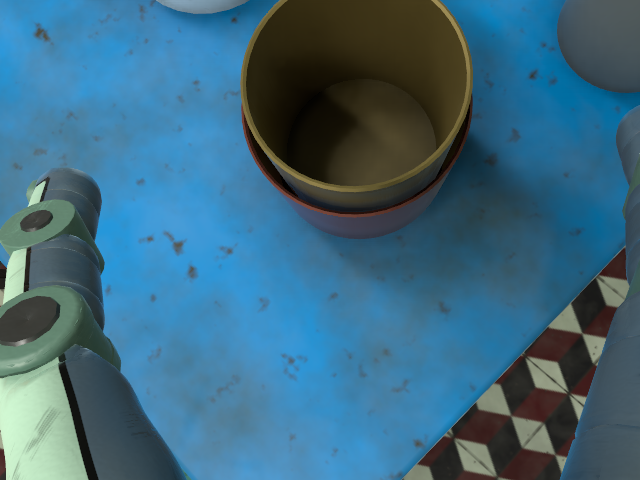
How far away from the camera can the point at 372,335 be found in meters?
0.263

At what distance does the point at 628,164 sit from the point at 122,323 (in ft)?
0.835

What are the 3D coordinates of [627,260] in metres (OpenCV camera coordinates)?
(0.038, 0.003, 0.066)

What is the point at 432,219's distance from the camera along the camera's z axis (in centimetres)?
26.7

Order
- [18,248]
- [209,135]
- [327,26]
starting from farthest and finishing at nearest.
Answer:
[209,135] > [327,26] > [18,248]

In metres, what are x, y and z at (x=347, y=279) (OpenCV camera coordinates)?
(0.014, 0.020, 0.268)

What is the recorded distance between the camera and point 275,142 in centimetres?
23.9

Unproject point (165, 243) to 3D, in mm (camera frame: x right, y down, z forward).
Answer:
(-82, 2, 280)

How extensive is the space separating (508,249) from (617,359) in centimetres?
22.0

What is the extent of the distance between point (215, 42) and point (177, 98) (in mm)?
37

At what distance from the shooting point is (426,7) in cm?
18.9

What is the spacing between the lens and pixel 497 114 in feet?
0.886

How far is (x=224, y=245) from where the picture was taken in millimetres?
276

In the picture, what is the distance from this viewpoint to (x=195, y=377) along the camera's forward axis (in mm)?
270

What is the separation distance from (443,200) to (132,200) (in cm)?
16.4

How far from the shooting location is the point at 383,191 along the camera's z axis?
182mm

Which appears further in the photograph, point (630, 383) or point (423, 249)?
point (423, 249)

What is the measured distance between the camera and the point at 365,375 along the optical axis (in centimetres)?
26.2

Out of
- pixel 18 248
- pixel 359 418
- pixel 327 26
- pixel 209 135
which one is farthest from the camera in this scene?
pixel 209 135

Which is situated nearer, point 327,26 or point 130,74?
point 327,26

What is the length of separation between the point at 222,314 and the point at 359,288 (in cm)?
7.2

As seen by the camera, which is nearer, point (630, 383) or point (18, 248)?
point (630, 383)

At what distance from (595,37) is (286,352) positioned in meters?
0.207
